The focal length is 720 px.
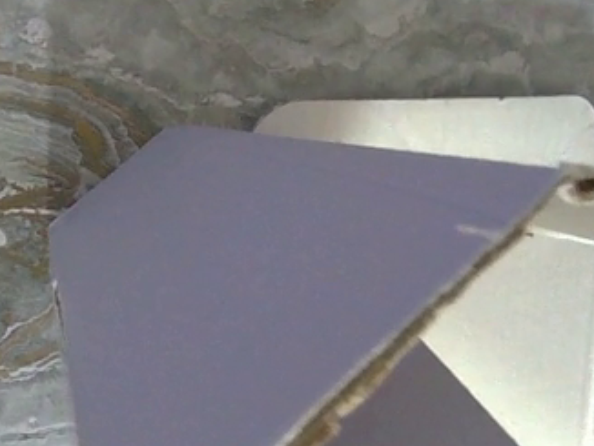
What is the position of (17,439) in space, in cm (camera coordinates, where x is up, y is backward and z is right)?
(-5.7, -18.1, -7.4)

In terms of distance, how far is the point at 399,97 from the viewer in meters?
0.210

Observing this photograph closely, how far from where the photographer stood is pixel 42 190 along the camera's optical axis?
175mm

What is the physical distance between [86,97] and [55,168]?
0.062 ft

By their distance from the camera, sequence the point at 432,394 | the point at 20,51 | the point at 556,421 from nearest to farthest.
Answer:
the point at 432,394 < the point at 20,51 < the point at 556,421

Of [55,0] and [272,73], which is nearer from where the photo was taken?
[55,0]

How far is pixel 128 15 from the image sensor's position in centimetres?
17.7

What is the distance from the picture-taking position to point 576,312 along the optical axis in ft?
0.821

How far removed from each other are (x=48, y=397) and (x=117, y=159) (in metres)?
0.065

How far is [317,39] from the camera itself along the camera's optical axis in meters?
0.198

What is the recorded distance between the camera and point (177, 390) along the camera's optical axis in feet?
0.221

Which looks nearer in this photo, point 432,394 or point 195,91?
point 432,394

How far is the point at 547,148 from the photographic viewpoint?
234 millimetres

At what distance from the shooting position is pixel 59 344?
0.594 feet

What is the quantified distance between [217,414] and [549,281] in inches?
8.01

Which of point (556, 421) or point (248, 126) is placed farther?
point (556, 421)

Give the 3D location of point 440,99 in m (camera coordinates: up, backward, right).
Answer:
(0.036, -0.216, 0.042)

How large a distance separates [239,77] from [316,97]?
23 millimetres

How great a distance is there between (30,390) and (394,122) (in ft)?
0.409

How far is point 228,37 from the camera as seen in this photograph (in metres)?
0.188

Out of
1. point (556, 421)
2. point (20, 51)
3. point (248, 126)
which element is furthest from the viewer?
point (556, 421)

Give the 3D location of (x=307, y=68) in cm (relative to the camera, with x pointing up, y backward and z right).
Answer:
(4.2, -19.8, 0.2)
